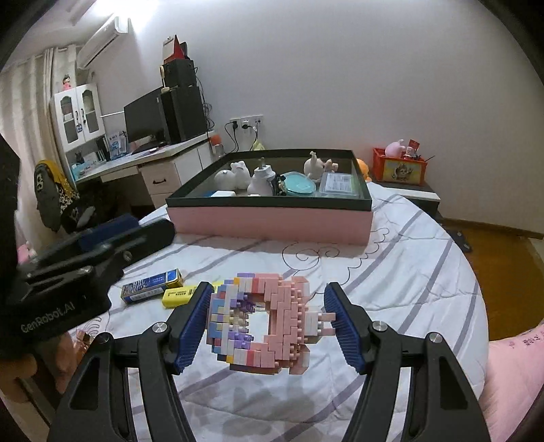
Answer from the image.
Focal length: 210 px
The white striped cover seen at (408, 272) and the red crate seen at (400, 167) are 109.6 cm apart.
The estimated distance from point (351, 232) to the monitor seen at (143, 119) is 173.5 cm.
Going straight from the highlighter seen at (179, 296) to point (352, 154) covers 37.1 cm.
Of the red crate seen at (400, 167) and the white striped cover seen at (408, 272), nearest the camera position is the white striped cover.
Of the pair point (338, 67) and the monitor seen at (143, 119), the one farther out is the monitor seen at (143, 119).
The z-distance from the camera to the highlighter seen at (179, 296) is 18.7 cm.
